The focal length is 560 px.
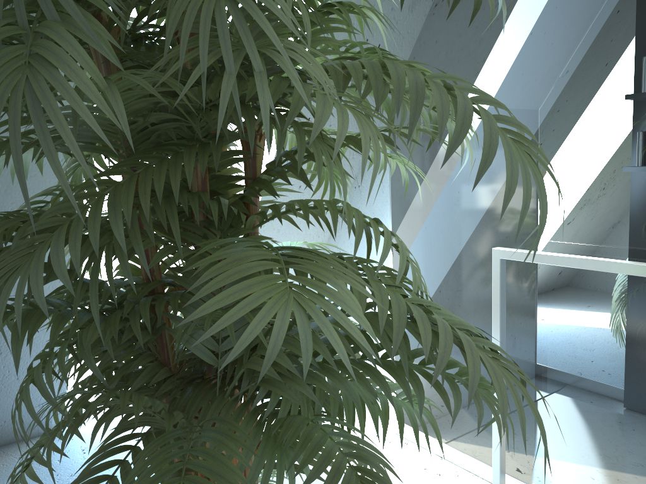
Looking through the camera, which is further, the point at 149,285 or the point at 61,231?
the point at 149,285

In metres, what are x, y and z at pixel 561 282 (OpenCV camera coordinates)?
(0.71, 0.12, 1.67)

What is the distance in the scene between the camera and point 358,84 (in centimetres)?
60

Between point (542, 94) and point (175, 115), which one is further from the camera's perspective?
point (542, 94)

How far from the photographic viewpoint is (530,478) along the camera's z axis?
183 centimetres

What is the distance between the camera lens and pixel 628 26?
1436 millimetres

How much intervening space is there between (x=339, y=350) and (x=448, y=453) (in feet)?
6.16

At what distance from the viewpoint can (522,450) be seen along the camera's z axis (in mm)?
1848

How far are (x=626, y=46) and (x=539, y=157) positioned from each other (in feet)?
3.72

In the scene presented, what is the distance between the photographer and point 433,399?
216cm

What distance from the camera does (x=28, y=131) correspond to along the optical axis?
0.73 meters

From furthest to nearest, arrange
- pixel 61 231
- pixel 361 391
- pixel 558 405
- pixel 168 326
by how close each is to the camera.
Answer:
pixel 558 405, pixel 168 326, pixel 361 391, pixel 61 231

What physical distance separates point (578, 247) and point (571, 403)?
0.48 metres

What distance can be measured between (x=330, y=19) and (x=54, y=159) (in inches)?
22.6

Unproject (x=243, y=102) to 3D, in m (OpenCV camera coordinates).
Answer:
(-0.10, -0.18, 0.73)

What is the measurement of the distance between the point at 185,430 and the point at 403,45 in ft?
5.46

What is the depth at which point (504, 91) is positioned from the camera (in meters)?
1.75

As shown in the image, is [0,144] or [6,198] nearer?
[0,144]

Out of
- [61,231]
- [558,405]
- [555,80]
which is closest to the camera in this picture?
[61,231]

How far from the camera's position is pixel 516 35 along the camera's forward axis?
1.70 m

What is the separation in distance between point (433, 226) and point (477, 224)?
0.20 meters

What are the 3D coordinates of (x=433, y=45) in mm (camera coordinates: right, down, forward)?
(388, -689, 1962)

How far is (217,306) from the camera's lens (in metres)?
0.45
